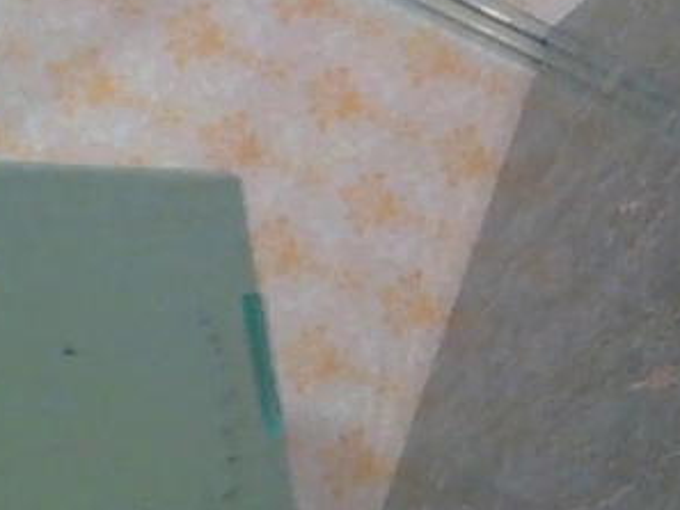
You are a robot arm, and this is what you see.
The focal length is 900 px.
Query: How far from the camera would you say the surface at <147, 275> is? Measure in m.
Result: 0.117 m
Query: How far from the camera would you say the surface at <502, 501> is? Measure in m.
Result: 0.490 m
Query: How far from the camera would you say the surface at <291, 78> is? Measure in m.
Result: 0.777 m
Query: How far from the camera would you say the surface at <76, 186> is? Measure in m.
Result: 0.112 m
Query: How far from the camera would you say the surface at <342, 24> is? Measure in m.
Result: 0.787 m
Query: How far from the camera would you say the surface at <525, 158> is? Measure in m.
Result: 0.706 m
